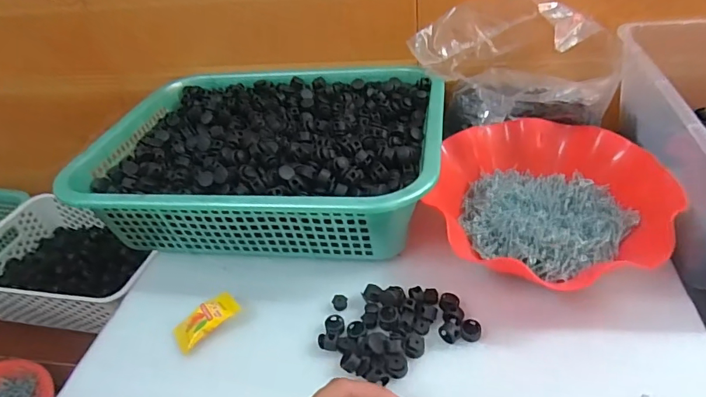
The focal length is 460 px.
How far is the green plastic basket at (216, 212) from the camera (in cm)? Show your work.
Endpoints: (56, 175), (440, 175)
Real size ~ 45.4 cm
Apparent size = 440 - 56 = 384 px
Distance = focal length * real size / apparent size = 460 * 45.4 / 384 = 54.4 cm
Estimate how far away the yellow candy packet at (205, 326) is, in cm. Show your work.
Endpoints: (176, 343), (233, 297)
Real size ~ 6.7 cm
Apparent size = sqrt((233 - 176)**2 + (343 - 297)**2) = 73 px
Distance = focal length * real size / apparent size = 460 * 6.7 / 73 = 42.2 cm
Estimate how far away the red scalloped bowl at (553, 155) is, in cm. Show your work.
Endpoints: (440, 164), (675, 240)
Real size ~ 24.2 cm
Apparent size = sqrt((675 - 440)**2 + (240 - 164)**2) = 247 px
Distance = focal length * real size / apparent size = 460 * 24.2 / 247 = 45.1 cm
